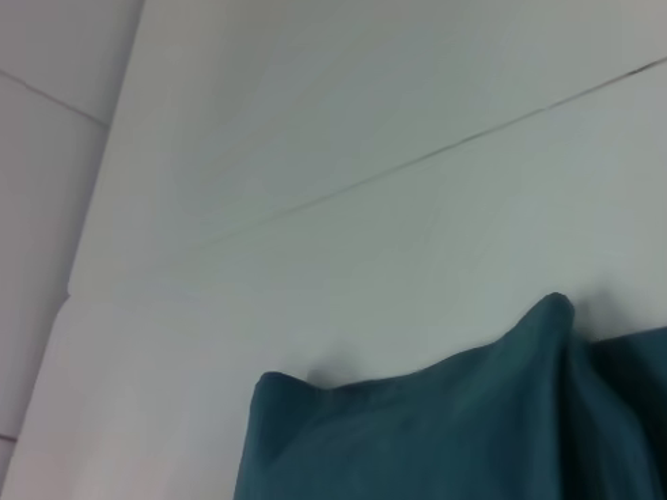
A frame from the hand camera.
[request] what is distance of pixel column 591, row 269 to the camera
Measure in millimeters. No need to be exact. Digits only.
[reply] 378
[request] Would pixel column 550, row 56 be more than 300 mm from the camera in this shot? Reply YES or NO.
[reply] YES
[request] Which is nearer in depth, pixel column 465, row 108 or pixel column 264, row 25?
[reply] pixel column 465, row 108
[request] Check whether pixel column 591, row 79 lies at a greater depth than pixel column 285, row 131. Reply YES or NO.
[reply] NO
[request] In this photo, does pixel column 549, row 197 lie less than 250 mm from the point the shot was taken from? Reply YES or NO.
[reply] NO
